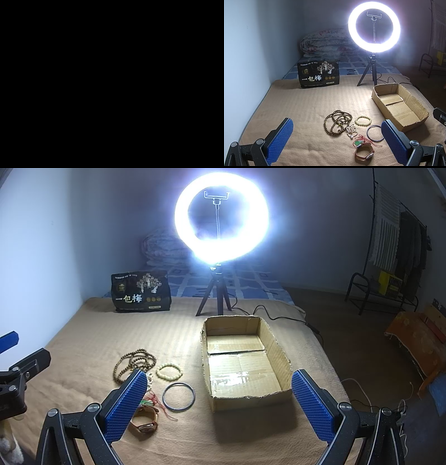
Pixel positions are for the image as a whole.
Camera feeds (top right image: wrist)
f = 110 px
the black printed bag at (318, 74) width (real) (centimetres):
14.9
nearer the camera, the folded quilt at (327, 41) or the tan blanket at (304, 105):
tan blanket
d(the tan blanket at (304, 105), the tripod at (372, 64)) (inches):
15.8
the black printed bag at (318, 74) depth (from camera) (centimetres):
59.3
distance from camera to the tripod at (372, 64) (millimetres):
526
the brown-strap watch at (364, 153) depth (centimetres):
27.8
